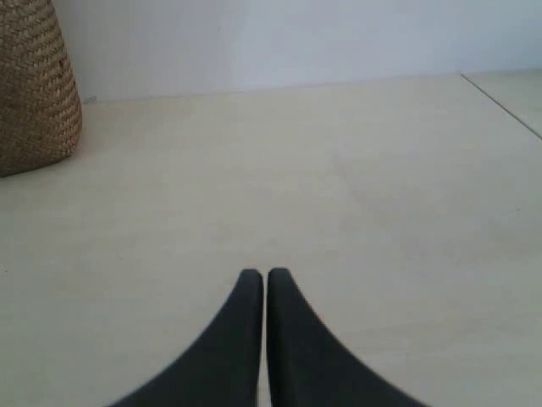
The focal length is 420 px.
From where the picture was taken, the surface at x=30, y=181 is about 0.487 m away.
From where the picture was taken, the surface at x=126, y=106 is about 0.649 m away.
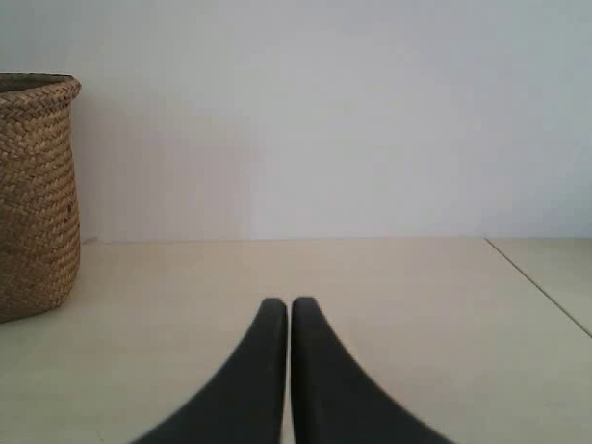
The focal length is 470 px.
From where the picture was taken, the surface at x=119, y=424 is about 0.392 m away.
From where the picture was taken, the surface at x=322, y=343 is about 0.093 m away.
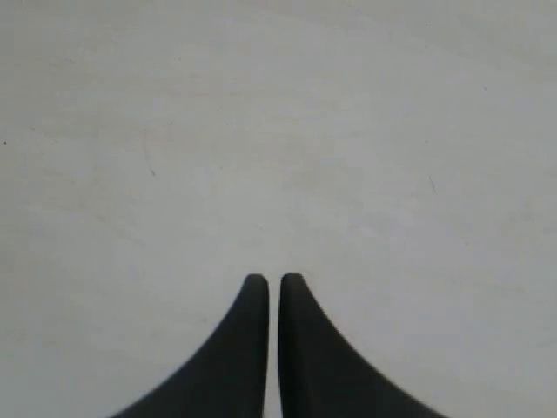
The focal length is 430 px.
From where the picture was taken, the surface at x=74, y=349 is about 0.281 m away.
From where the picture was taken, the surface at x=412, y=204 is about 0.249 m away.
